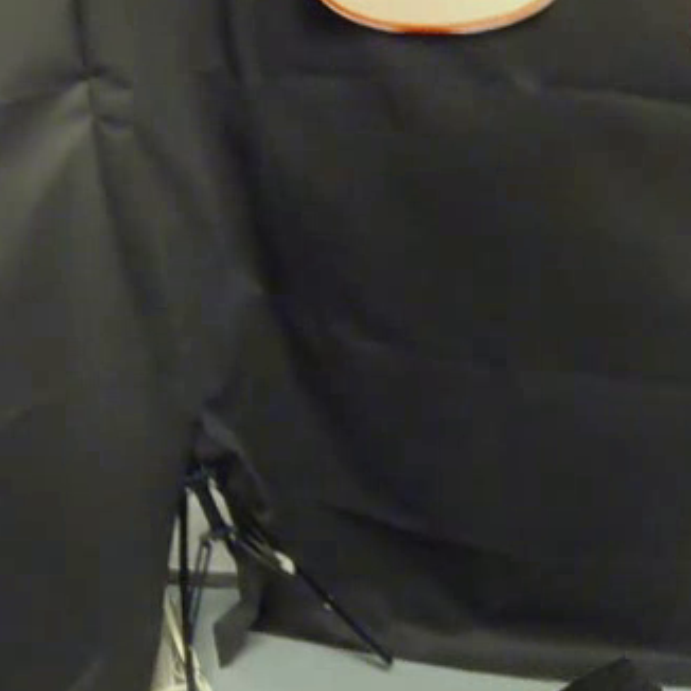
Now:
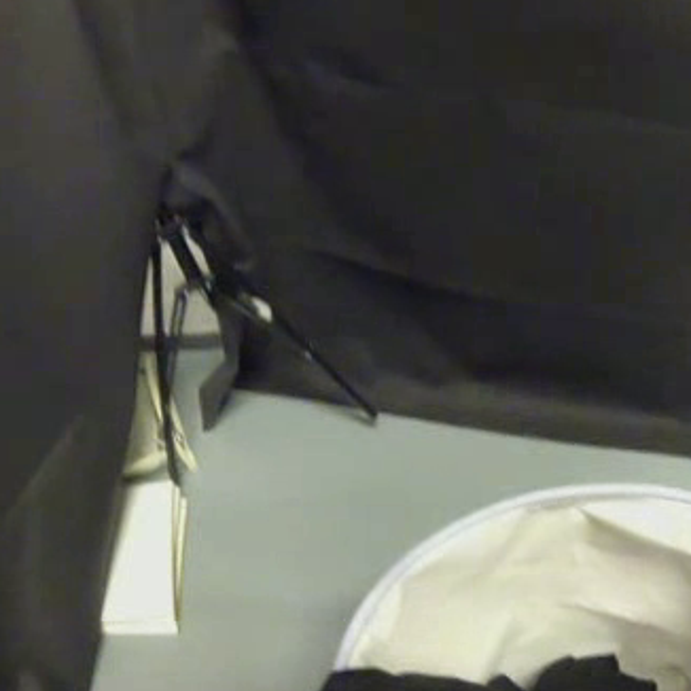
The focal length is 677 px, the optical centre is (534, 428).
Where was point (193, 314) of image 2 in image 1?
[216, 558]
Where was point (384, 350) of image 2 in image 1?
[399, 601]
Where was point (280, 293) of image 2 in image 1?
[300, 546]
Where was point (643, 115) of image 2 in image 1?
[643, 378]
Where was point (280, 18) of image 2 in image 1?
[310, 278]
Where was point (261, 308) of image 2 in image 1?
[282, 560]
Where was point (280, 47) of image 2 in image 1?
[309, 307]
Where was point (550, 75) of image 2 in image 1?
[558, 344]
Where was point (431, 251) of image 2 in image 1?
[447, 506]
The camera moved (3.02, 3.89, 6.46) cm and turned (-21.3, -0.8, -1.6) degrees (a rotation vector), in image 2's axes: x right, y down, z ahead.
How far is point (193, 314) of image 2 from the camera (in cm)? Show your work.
Same point in image 1: (216, 558)
Lens distortion: too large to triangulate
Depth: about 111.8 cm
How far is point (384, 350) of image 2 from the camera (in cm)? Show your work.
Same point in image 1: (399, 601)
Lens distortion: too large to triangulate
Depth: about 109.8 cm
